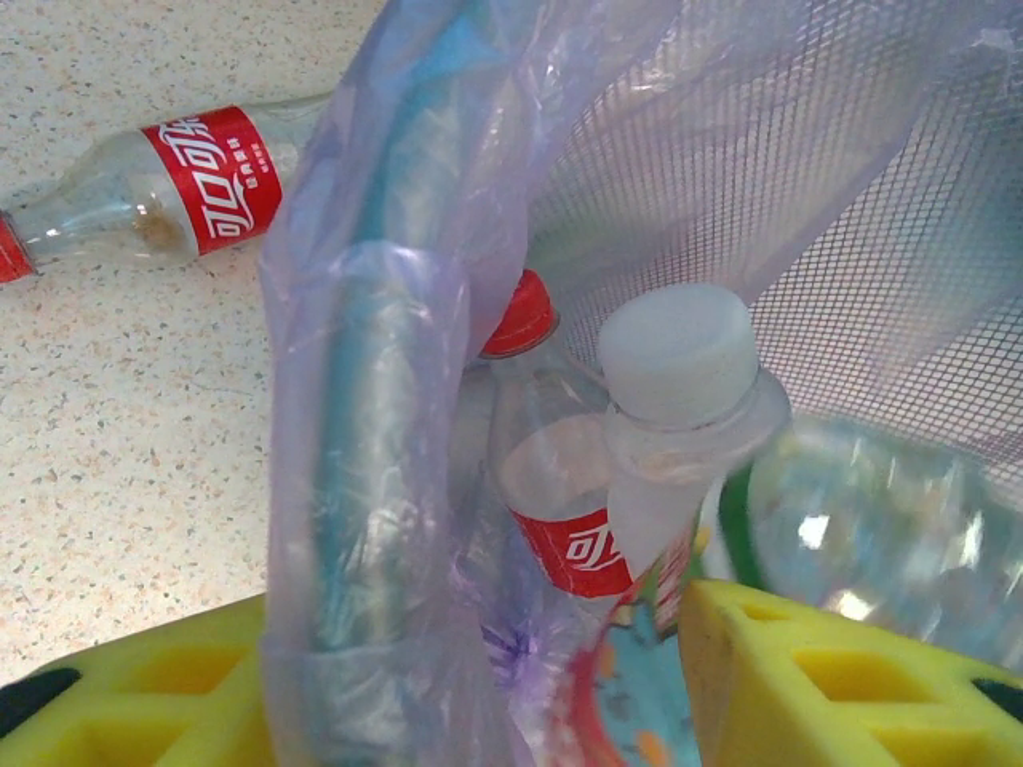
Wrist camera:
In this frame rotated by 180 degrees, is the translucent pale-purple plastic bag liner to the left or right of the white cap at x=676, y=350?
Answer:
Right.
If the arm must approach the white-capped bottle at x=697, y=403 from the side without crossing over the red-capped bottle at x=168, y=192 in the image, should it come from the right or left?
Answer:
Right.
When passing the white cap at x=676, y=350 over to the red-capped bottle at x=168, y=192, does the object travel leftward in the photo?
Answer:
Yes.
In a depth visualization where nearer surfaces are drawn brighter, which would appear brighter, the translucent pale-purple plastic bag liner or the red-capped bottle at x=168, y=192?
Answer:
The translucent pale-purple plastic bag liner.
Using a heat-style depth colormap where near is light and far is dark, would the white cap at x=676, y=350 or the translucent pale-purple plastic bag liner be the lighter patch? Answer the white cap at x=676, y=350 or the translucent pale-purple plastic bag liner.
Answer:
The translucent pale-purple plastic bag liner.
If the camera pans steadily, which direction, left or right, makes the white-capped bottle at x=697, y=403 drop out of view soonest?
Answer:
Left.
